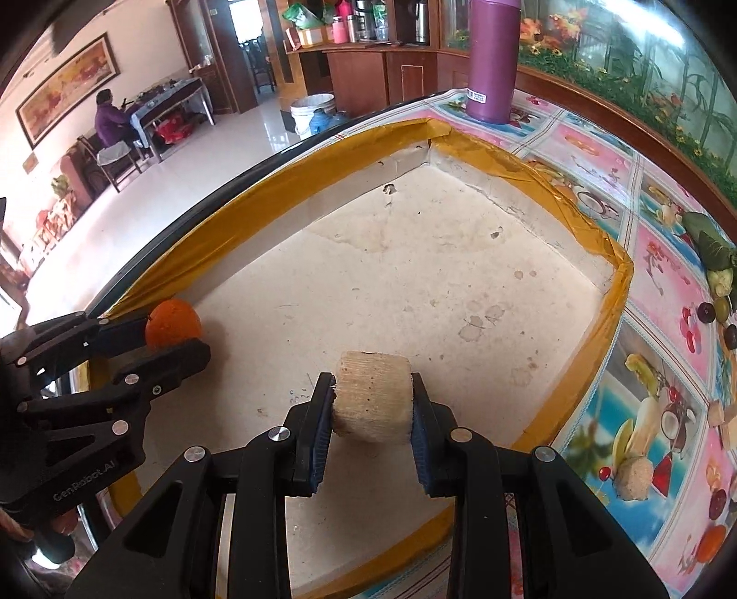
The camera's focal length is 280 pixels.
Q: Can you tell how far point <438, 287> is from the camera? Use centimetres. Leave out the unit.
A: 15.9
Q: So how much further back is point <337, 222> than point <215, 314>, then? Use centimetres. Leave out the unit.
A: 2.9
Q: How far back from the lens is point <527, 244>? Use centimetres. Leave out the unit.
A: 16.7
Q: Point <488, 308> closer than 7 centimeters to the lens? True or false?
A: false
